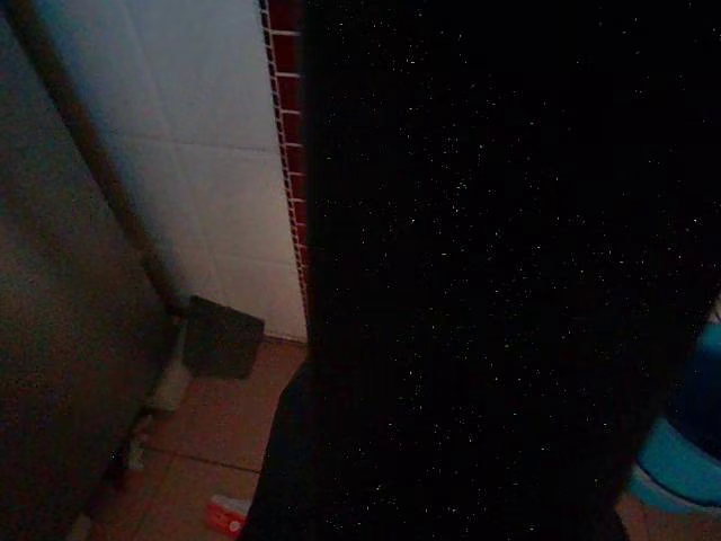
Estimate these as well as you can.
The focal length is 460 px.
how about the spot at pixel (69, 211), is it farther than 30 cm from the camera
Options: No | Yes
Yes
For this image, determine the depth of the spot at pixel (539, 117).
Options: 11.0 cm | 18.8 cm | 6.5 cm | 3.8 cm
6.5 cm
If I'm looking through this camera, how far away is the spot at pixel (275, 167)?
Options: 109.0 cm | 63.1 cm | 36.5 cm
63.1 cm
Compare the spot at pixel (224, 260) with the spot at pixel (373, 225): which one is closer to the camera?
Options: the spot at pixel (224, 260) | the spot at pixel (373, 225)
the spot at pixel (373, 225)
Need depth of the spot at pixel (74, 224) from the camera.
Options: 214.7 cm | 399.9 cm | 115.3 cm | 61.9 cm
61.9 cm
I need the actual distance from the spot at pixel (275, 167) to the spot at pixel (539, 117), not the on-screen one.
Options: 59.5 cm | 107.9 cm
59.5 cm
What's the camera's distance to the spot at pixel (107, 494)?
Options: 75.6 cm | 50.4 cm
75.6 cm
